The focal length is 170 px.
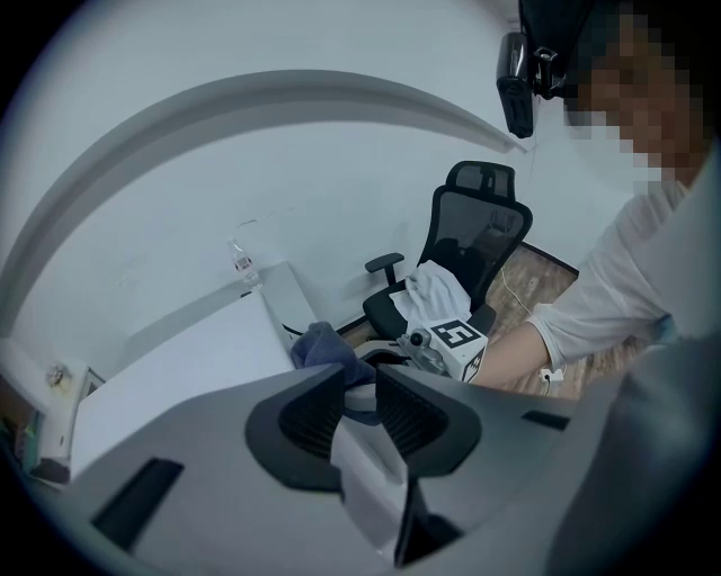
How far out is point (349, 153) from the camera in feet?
2.185

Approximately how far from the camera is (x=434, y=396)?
61 millimetres

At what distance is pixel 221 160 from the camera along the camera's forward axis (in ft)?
1.418

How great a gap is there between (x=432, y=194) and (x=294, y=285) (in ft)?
3.495

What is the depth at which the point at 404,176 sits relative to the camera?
87.1cm

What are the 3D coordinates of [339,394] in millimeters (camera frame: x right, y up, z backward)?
(-13, -64, -91)

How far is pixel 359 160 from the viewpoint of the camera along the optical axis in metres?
0.704

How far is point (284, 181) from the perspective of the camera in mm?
600

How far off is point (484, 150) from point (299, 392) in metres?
2.022

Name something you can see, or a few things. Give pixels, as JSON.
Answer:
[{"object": "cloth", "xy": [321, 344]}]

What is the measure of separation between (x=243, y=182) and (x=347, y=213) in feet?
1.598

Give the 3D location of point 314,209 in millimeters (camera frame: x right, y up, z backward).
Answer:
(-210, 353, -727)

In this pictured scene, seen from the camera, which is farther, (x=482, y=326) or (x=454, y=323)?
(x=482, y=326)

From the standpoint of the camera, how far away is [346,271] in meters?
1.001

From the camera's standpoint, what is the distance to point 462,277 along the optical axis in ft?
2.630

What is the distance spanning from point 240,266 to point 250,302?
0.458m

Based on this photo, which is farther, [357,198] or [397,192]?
[397,192]

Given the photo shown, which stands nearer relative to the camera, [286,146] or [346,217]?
[286,146]
